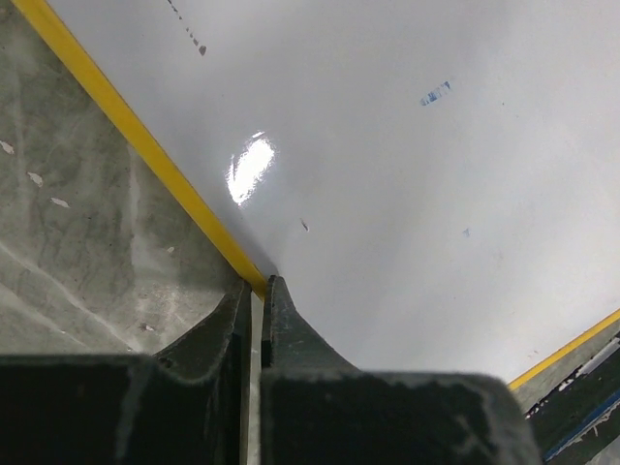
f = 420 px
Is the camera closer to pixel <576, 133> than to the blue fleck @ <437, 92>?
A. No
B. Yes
A
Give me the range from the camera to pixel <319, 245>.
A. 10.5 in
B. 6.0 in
B
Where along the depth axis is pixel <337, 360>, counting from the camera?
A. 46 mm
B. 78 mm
B
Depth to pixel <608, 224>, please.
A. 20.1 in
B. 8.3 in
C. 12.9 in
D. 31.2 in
B
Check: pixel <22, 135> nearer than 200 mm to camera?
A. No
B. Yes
B
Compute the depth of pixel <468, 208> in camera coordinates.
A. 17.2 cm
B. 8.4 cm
A
